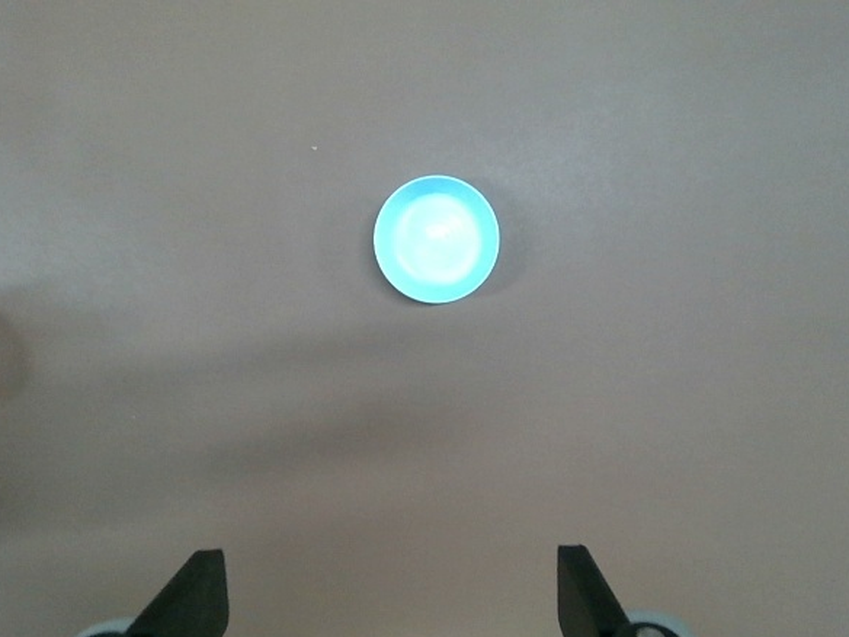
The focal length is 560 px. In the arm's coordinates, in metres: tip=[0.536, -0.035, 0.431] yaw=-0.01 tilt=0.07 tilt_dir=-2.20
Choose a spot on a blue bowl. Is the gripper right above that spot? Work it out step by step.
Blue bowl: pixel (436, 231)
Going straight down, the gripper lands at: (432, 335)
Error right in the image ≈ 0.006 m
Error up in the image ≈ 0.107 m
Image right, in the arm's axes = (cos(yaw), sin(yaw)) = (cos(-0.01), sin(-0.01)) = (1.000, -0.010)
Image up, in the arm's axes = (-sin(yaw), cos(yaw)) = (0.010, 1.000)
Move = error right × image right + error up × image up = 0.006 × (1.000, -0.010) + 0.107 × (0.010, 1.000) = (0.007, 0.107) m
Goal = tip + move = (0.536, -0.035) + (0.007, 0.107) = (0.543, 0.072) m
Distance to move = √(0.007² + 0.107²) = 0.107 m
Lined up (within 0.02 m)? 0.107 ≥ 0.02, so no
